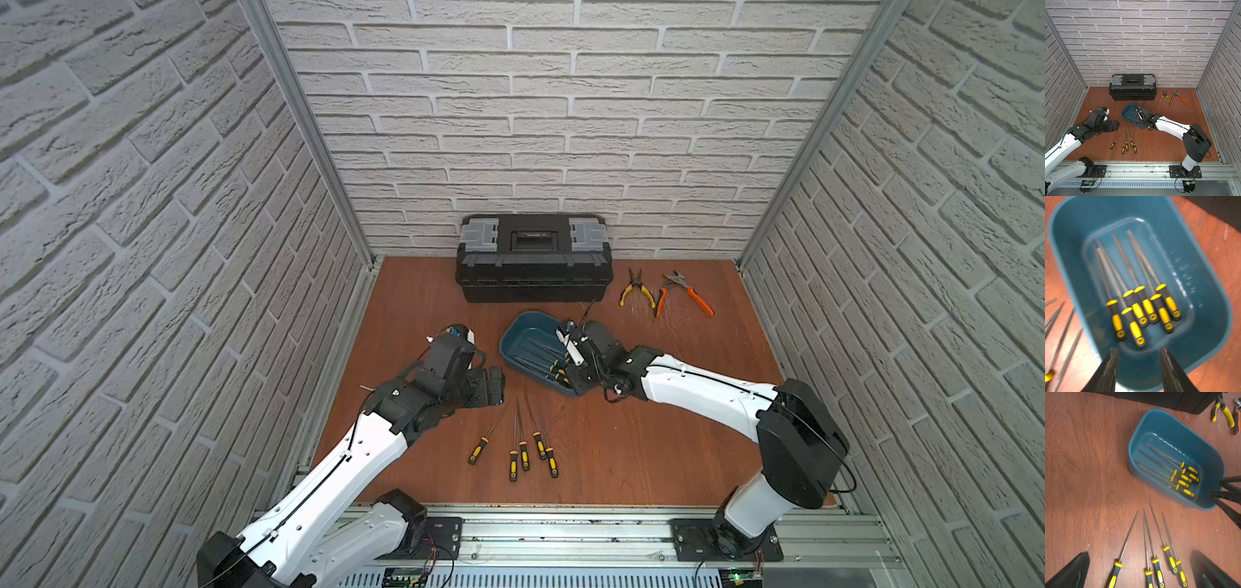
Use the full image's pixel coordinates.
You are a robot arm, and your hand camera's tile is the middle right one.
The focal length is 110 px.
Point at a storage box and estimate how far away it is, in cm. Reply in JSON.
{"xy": [1070, 247], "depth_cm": 17.1}
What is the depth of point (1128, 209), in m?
0.193
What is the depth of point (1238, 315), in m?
0.199
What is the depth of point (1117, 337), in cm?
17.1
